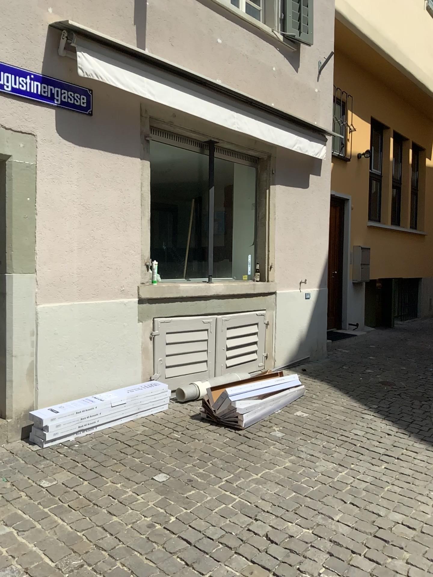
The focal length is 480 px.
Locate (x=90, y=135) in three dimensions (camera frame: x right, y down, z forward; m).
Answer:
(-1.05, -1.25, 3.96)

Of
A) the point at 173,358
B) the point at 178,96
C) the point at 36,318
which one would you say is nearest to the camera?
the point at 36,318

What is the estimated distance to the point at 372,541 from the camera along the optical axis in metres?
2.53

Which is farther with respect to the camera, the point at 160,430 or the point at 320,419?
the point at 320,419

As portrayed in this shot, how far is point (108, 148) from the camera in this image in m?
4.10

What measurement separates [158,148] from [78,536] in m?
3.54

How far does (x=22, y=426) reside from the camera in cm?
364

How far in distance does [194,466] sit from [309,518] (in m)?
0.87

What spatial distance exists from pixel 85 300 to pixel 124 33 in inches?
90.6

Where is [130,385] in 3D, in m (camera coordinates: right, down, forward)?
(-0.78, 0.89, 4.34)

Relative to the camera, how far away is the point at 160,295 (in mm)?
4625

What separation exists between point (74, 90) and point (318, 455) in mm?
3355

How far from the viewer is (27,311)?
363cm

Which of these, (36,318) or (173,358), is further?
(173,358)

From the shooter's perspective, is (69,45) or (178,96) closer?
(69,45)

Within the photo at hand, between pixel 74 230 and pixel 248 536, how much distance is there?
2595mm

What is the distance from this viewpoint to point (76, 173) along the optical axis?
3883 millimetres

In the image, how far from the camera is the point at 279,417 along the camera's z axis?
14.0 feet

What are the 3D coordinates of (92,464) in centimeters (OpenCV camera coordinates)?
(-84, 119, 322)

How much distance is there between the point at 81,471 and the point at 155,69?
3298 millimetres

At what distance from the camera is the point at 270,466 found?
3305 mm

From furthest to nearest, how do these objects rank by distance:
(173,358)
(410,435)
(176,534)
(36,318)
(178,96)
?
(173,358) > (178,96) > (410,435) > (36,318) > (176,534)

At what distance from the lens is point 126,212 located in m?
4.24
